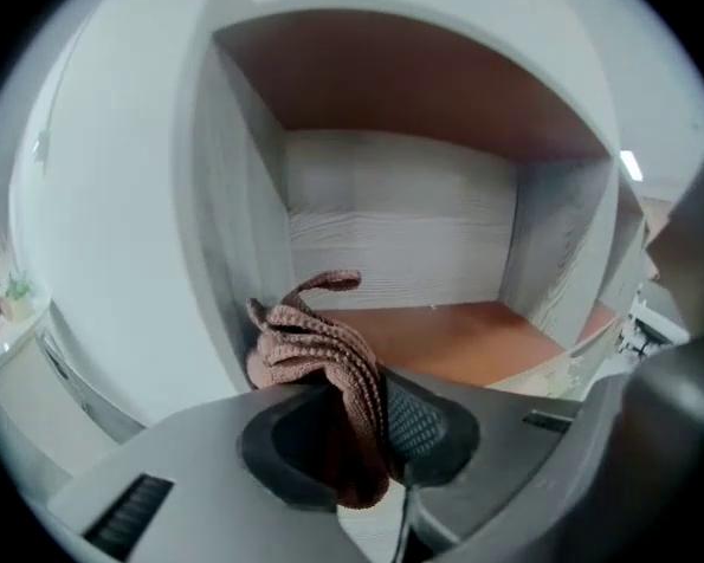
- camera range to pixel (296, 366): 8.4 cm
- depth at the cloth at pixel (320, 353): 8.2 cm
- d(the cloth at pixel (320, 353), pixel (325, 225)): 13.5 cm
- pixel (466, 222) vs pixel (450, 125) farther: pixel (466, 222)
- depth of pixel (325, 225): 17.9 cm
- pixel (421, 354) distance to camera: 15.0 cm
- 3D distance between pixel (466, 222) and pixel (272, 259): 21.6 cm
